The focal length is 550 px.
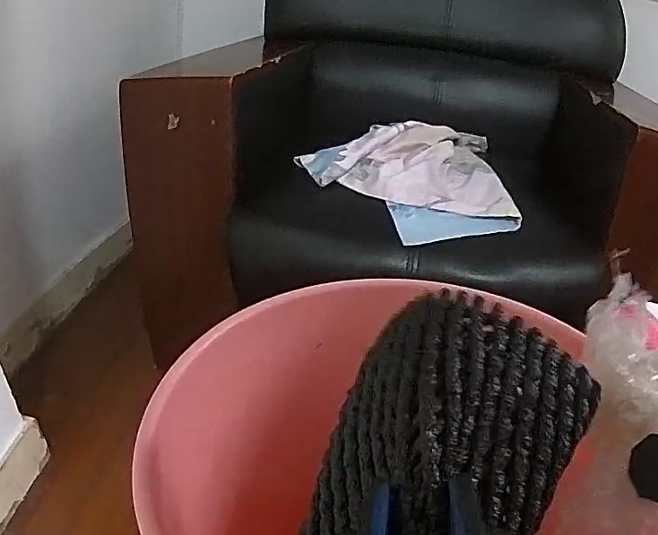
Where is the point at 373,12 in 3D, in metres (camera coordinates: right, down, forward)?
(0.076, -0.562, 1.123)

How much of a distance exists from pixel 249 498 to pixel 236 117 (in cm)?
59.6

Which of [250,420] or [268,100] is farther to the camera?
[268,100]

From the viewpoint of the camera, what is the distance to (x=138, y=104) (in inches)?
29.42

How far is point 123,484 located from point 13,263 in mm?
539

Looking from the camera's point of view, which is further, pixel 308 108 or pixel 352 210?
pixel 308 108

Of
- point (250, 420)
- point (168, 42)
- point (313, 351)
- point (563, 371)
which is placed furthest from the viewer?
point (168, 42)

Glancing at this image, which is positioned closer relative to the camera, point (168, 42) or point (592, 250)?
point (592, 250)

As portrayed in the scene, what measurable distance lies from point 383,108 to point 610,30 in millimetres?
549

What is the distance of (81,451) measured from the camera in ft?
2.70

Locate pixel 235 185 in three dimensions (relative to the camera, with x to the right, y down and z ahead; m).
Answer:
(-0.136, -0.119, 0.785)

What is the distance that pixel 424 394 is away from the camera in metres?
0.13

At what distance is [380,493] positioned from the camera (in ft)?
0.36

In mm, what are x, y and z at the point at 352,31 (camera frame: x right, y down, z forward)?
(35, -521, 1142)

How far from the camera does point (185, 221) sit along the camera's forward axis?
821 millimetres

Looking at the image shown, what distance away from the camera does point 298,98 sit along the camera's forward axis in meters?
1.03

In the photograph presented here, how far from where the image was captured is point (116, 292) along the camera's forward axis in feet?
4.06

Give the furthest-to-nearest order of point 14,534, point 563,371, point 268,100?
point 268,100, point 14,534, point 563,371

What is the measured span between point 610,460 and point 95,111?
1305 millimetres

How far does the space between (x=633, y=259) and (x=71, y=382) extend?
1.00 m

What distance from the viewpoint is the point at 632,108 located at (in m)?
0.77

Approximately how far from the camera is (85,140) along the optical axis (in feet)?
3.89

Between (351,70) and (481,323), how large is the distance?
1069 mm
